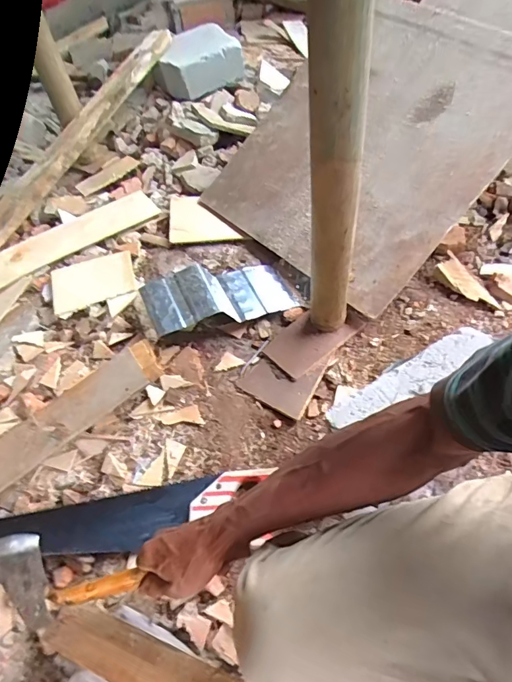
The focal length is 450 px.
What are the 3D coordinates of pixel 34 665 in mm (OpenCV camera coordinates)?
(-305, 448, 621)

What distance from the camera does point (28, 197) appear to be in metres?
1.046

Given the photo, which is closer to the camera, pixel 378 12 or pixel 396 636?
pixel 396 636

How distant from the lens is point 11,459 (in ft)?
2.373

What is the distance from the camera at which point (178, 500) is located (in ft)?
2.311

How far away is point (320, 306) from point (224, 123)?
0.658 metres

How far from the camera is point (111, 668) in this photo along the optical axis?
1.580 feet

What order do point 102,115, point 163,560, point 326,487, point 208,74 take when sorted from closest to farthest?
point 326,487
point 163,560
point 102,115
point 208,74

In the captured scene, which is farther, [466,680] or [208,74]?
[208,74]

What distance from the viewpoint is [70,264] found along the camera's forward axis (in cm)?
98.8

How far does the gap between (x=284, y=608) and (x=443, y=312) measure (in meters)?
0.715

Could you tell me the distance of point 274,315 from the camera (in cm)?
89.1

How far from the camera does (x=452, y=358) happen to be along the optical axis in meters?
0.604

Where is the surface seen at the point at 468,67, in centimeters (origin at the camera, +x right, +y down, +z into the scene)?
(39.5, -50.9, 83.9)

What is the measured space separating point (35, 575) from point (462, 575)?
0.439 metres

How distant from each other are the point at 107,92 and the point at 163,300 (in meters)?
0.676

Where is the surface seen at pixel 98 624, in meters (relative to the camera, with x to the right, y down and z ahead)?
(-0.187, 0.336, 0.534)

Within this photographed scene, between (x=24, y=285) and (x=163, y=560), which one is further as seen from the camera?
(x=24, y=285)

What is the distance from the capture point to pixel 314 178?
59.2 centimetres

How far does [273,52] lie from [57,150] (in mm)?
858

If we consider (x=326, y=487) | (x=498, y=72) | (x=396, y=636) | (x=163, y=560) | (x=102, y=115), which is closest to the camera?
(x=396, y=636)

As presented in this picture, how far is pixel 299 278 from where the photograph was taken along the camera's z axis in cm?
92.4

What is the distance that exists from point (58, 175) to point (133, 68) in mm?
386
